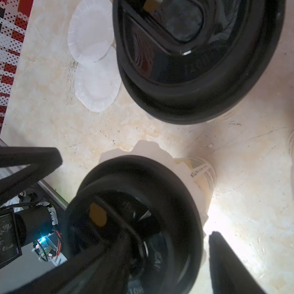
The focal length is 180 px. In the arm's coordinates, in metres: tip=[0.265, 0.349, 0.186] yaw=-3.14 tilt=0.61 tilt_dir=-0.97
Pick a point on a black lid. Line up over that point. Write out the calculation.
Black lid: pixel (168, 178)
Going straight down, the gripper lands at: (169, 248)
Offset right in the image ≈ 0.000 m
Offset up in the image ≈ 0.035 m
Image right, in the arm's axes = (cos(yaw), sin(yaw)) = (cos(-3.14), sin(-3.14)) = (-1.000, -0.002)
Image up, in the arm's axes = (-sin(yaw), cos(yaw)) = (0.002, -1.000)
Move = offset right * image right + offset up * image up = 0.000 * (-1.000, -0.002) + 0.035 * (0.002, -1.000) = (0.000, -0.035) m
Goal = tip + move = (0.265, 0.349) + (0.000, -0.035) = (0.265, 0.314) m
Length of the move = sqrt(0.000^2 + (-0.035)^2) = 0.035 m
Lined up to begin with (within 0.02 m)? 0.035 >= 0.02, so no
